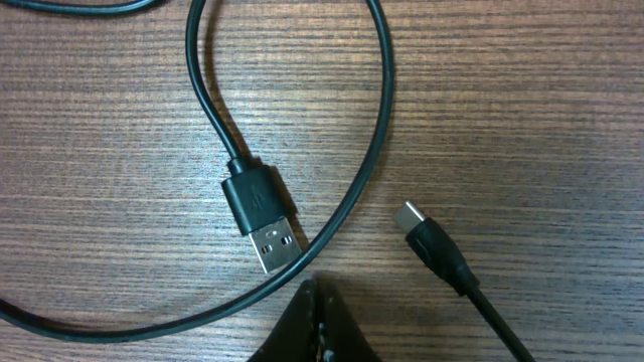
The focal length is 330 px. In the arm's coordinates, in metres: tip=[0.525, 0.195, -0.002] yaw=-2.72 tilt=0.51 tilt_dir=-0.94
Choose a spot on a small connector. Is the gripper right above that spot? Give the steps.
Small connector: at (252, 190)
Spot straight below the gripper: (322, 290)
Error right in the image ≈ -0.019 m
Error up in the image ≈ 0.031 m
Image right, in the arm's axes = (cos(yaw), sin(yaw)) = (cos(-2.72), sin(-2.72)) = (-0.912, -0.409)
Image up, in the arm's axes = (-sin(yaw), cos(yaw)) = (0.409, -0.912)
Move = error right × image right + error up × image up = -0.019 × (-0.912, -0.409) + 0.031 × (0.409, -0.912) = (0.030, -0.021) m
Target = tip + move = (0.525, 0.195) + (0.030, -0.021) = (0.555, 0.174) m
Distance to move = √(0.030² + (-0.021)²) = 0.037 m
Lined up (within 0.02 m)? 0.037 ≥ 0.02, so no
